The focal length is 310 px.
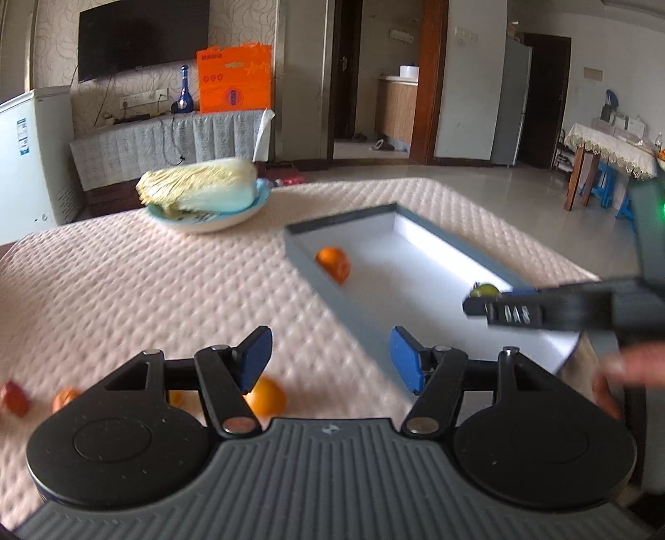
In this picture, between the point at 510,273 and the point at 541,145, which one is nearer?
the point at 510,273

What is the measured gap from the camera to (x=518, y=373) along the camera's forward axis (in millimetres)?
80

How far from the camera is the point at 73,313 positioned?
0.258 meters

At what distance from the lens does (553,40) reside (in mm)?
2583

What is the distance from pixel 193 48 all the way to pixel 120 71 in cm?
51.2

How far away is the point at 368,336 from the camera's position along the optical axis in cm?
23.8

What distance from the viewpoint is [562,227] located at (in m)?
1.849

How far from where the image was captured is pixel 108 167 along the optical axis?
4.570ft

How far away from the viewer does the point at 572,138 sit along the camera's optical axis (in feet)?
5.956

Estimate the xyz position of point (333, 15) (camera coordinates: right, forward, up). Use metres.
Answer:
(0.006, 1.681, 1.726)

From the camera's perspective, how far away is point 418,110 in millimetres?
2561

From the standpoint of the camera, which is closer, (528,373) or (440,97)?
(528,373)

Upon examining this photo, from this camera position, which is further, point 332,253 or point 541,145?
point 541,145

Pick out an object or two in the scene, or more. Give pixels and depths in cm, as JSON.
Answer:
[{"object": "wall TV", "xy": [143, 35], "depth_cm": 128.7}]

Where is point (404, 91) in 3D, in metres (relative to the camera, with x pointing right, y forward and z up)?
(0.759, 2.874, 1.784)

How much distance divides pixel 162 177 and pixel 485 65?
3.092 meters

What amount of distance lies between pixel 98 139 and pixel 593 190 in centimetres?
453.9

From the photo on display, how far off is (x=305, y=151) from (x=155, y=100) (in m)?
1.165
